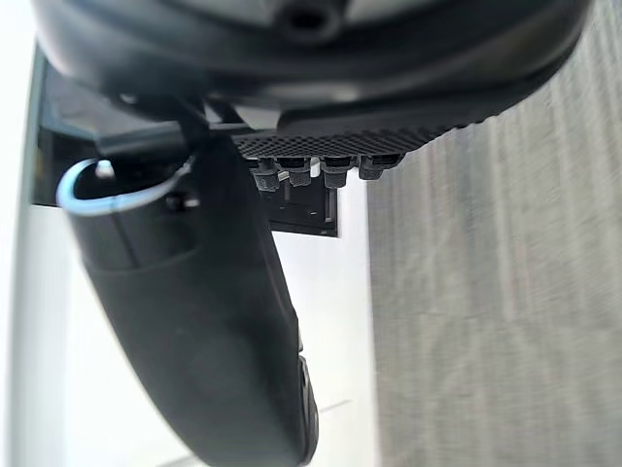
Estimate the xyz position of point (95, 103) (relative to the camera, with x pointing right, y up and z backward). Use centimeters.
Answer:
(-4.0, 2.4, -5.3)

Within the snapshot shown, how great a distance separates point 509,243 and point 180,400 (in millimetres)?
687

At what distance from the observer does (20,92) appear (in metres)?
0.365

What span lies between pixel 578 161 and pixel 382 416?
72.2 cm

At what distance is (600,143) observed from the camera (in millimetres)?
504

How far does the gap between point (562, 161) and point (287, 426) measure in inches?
27.22

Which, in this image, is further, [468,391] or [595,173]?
[468,391]

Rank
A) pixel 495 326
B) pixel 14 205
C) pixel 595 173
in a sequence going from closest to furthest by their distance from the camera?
pixel 14 205 < pixel 595 173 < pixel 495 326

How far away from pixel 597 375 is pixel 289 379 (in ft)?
2.182

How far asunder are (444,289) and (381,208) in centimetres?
28.3

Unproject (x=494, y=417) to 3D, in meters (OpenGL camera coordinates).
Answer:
(0.365, -0.367, -0.595)

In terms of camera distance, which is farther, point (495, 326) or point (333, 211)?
point (333, 211)

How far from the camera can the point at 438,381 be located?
687 millimetres

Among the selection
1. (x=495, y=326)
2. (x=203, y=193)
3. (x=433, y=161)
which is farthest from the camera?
(x=433, y=161)

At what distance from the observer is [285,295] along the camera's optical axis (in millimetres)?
76

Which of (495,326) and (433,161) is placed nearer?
(495,326)

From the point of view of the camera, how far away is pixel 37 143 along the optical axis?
1.253ft

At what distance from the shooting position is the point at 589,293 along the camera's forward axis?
50.2 centimetres

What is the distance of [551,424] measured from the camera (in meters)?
0.524

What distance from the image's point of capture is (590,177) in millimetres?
512

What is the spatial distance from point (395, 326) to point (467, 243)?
288 millimetres

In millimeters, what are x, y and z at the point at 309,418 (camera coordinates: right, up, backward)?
(-2, -52, -84)

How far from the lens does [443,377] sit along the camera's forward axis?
67.9 centimetres
